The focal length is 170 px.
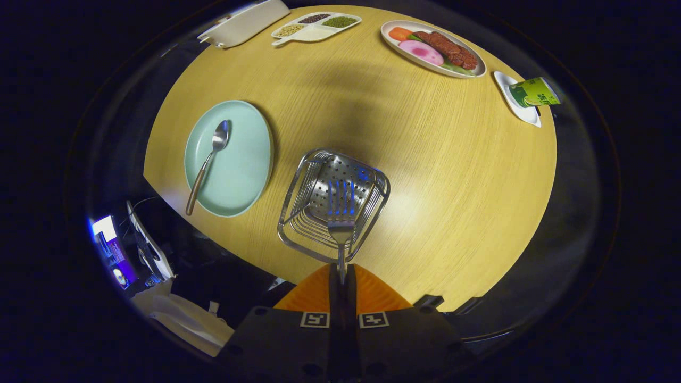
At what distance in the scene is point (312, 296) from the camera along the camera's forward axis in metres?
0.087

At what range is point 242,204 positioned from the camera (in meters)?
0.240

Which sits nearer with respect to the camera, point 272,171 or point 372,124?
point 372,124

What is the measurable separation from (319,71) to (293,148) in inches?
5.86

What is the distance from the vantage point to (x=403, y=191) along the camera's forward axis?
22.1 cm

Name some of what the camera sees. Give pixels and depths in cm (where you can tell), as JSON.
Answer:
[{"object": "pale green round plate", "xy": [230, 158], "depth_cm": 23.1}, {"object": "brownish handle", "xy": [196, 191], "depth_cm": 22.7}, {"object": "small white saucer", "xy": [529, 115]}, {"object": "round light-wood table", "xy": [425, 175], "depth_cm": 21.4}, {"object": "silver wire cutlery holder", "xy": [333, 205]}]

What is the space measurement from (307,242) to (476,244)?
28.9 centimetres

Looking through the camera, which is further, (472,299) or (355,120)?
(472,299)

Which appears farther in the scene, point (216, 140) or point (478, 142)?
point (216, 140)

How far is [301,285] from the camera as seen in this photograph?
100 millimetres

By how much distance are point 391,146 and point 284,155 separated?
0.145 meters

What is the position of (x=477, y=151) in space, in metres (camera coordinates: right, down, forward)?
(0.201, -0.082, 0.200)

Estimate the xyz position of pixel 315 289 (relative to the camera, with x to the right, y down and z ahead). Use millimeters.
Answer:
(-19, 67, 97)

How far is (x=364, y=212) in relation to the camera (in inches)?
9.09

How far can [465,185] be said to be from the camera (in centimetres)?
21.2

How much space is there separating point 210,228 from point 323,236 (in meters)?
0.246

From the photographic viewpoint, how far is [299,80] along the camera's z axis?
0.199m

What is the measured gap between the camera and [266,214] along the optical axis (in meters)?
0.249
